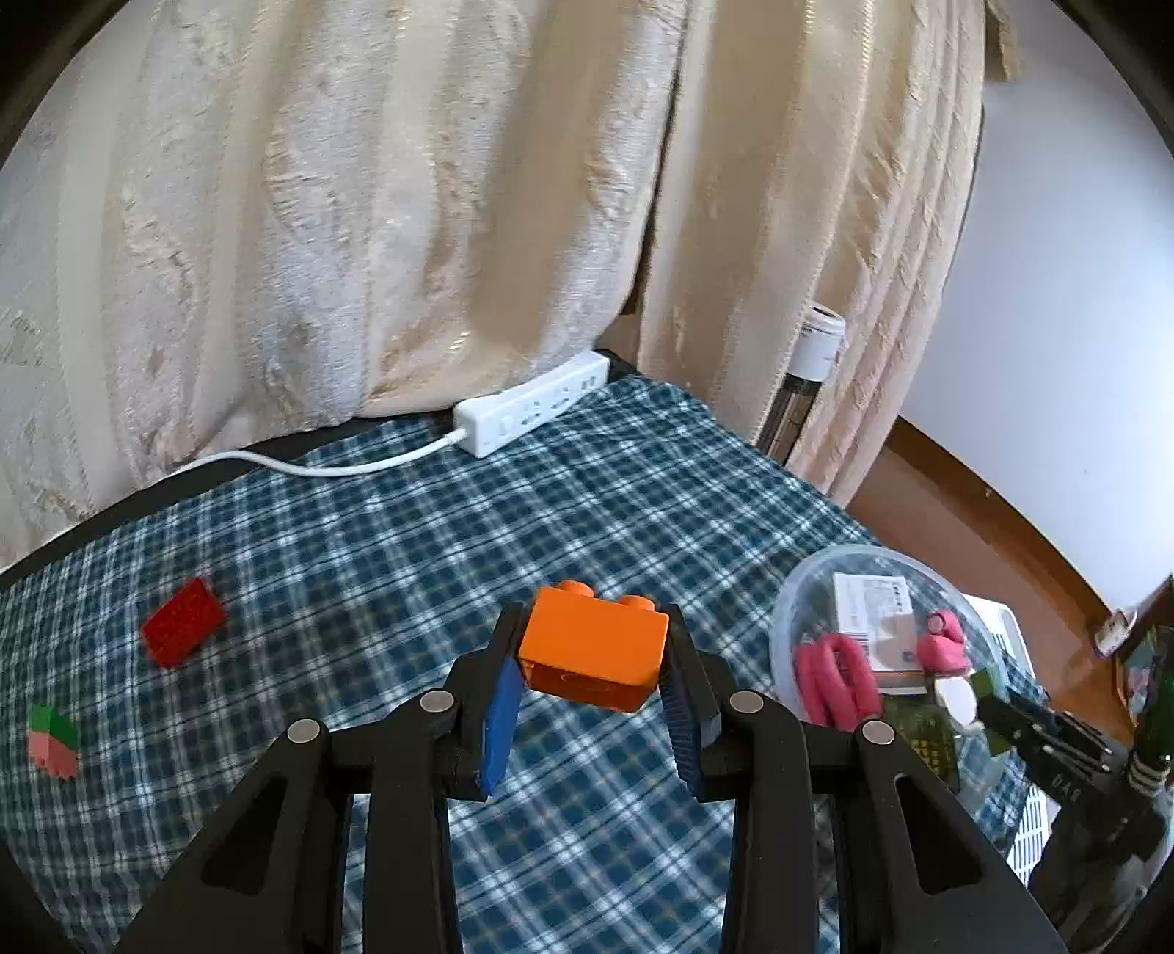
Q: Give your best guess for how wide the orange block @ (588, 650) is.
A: Around 3.1 centimetres
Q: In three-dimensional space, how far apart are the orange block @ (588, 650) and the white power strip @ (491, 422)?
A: Around 29.8 centimetres
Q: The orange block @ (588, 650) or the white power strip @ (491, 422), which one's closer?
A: The orange block
